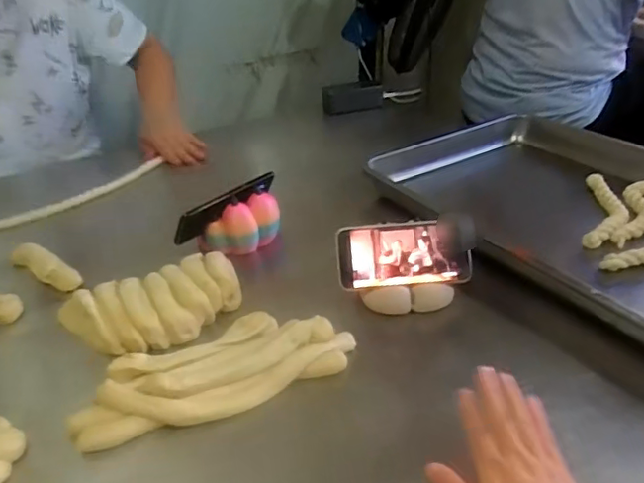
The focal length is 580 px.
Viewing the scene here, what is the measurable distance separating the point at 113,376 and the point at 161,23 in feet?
4.070

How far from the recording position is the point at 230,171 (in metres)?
1.799

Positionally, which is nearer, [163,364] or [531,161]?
[163,364]

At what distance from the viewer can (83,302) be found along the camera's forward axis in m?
0.654

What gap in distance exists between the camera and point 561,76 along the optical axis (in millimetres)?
1269

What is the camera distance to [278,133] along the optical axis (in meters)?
1.838

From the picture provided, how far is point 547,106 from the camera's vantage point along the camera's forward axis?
4.262 feet

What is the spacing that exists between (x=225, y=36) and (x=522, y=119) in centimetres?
95.5

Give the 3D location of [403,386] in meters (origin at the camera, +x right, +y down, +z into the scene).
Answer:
(0.077, 0.137, 0.549)

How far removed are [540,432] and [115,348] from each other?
1.400ft

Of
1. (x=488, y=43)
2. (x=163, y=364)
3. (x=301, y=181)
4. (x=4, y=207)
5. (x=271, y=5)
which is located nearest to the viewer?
(x=163, y=364)

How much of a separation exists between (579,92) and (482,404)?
1.008 metres

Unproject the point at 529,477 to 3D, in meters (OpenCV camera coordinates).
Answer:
(0.150, 0.170, 0.418)

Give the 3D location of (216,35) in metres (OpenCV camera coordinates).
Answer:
(-0.300, -0.585, 1.645)

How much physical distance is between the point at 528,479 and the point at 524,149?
780mm

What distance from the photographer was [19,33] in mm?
1095

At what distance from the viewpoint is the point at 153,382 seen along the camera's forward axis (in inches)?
21.27

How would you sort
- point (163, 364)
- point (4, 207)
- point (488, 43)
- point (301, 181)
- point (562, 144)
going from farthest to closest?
point (301, 181)
point (488, 43)
point (4, 207)
point (562, 144)
point (163, 364)

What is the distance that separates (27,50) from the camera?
3.641 feet

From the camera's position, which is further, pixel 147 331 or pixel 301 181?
pixel 301 181

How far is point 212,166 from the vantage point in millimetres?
1752

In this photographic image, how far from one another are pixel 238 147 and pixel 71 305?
1.197 m

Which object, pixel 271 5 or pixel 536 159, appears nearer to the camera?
pixel 536 159
